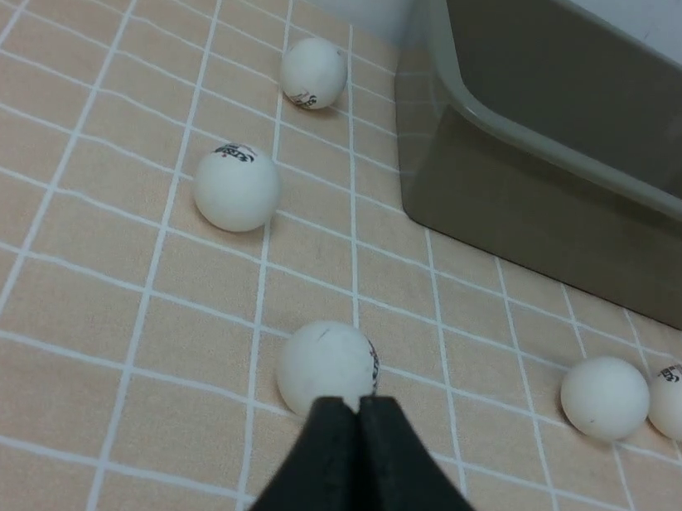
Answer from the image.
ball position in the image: (x=326, y=365)
